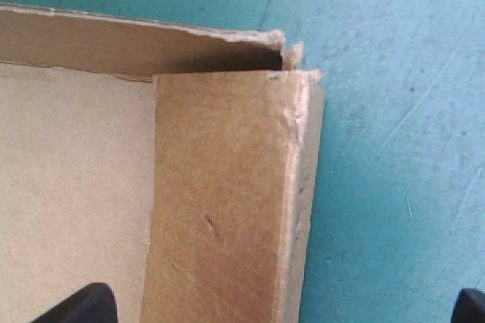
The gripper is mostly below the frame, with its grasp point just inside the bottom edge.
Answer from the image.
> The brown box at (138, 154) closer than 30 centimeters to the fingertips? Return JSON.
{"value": true}
